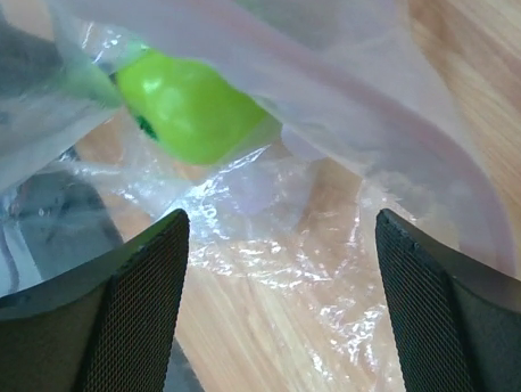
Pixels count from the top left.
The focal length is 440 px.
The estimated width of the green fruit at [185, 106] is 5.8 cm.
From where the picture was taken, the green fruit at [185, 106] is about 18.8 cm away.
